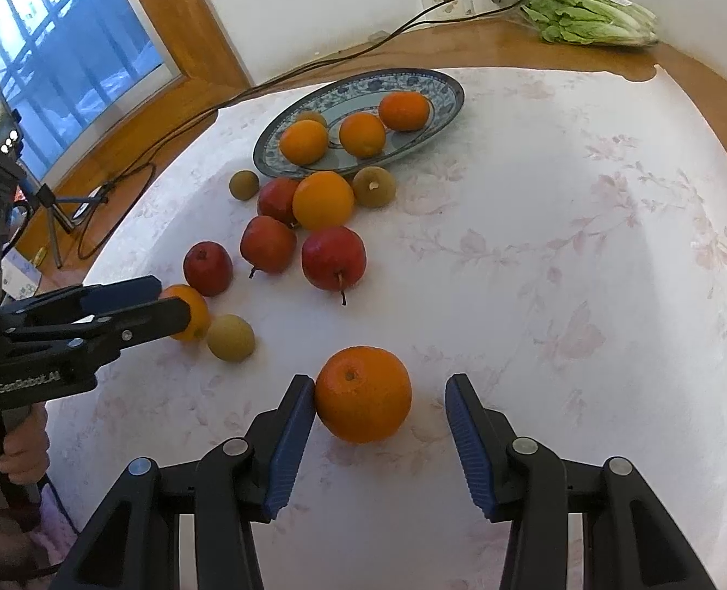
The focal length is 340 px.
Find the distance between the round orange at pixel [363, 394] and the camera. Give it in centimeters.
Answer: 10.5
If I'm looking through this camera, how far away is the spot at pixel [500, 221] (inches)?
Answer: 6.4
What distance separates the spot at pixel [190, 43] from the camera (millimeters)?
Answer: 393
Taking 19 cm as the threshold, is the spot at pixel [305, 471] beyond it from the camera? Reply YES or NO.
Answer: NO
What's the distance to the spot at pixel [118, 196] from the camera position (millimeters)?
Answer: 452
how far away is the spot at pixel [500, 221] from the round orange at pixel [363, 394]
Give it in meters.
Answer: 0.115
